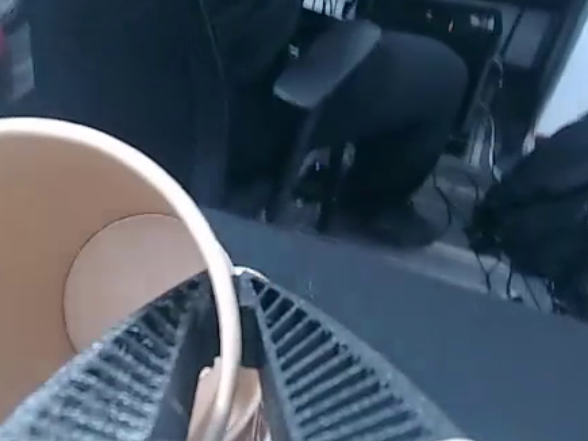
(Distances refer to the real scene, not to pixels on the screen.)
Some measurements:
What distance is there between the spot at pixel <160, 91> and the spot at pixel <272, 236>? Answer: Somewhere around 268 mm.
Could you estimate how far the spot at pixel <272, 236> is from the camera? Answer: About 434 mm from the camera.
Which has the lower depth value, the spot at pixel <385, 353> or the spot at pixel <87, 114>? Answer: The spot at pixel <385, 353> is the nearer one.
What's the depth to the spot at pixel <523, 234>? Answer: Roughly 1238 mm from the viewpoint.
